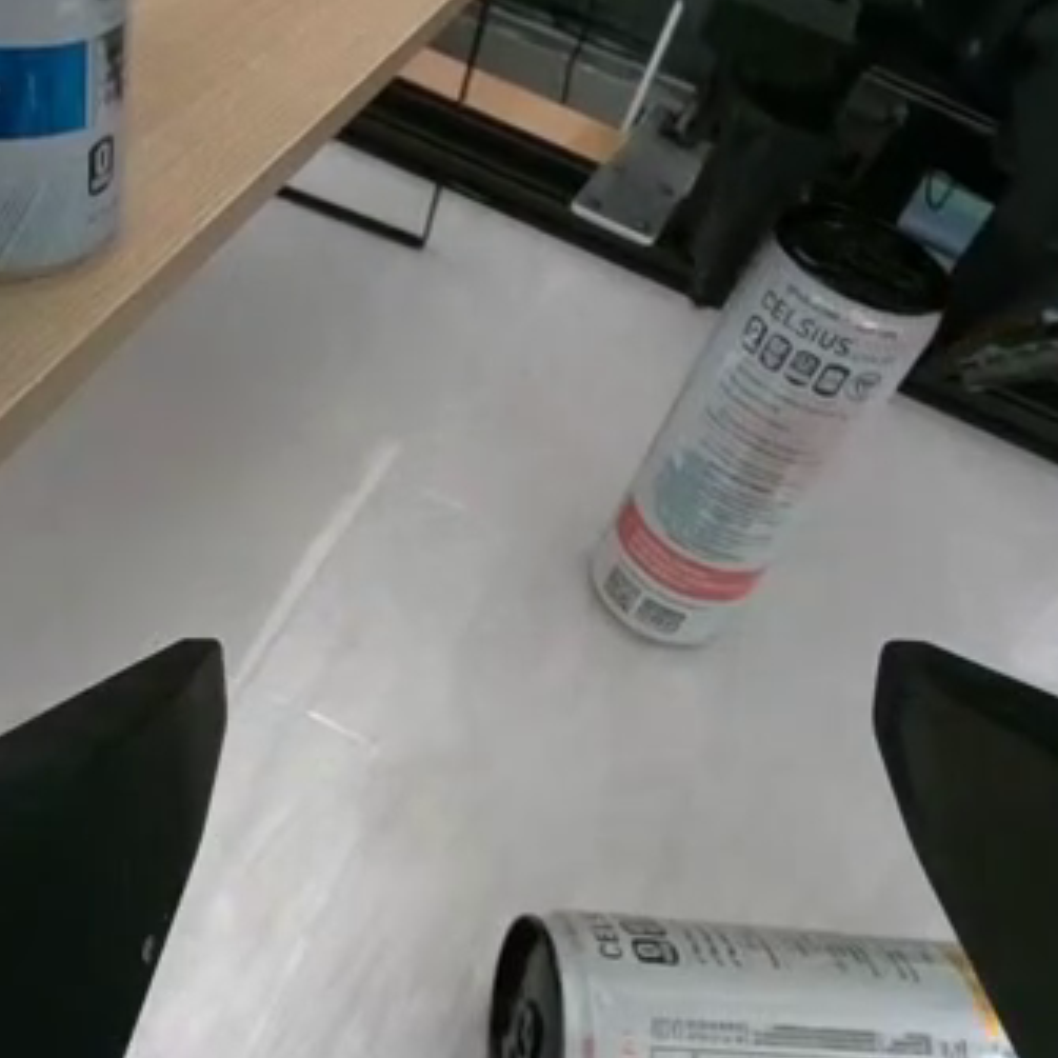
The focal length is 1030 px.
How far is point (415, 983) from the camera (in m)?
0.275
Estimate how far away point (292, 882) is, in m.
0.286
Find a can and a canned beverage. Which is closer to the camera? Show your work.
Can: pixel (832, 314), depth ≈ 27.1 cm
Canned beverage: pixel (620, 986), depth ≈ 22.7 cm
Compare the depths: 22.7 < 27.1
Answer: canned beverage
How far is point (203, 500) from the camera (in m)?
0.374
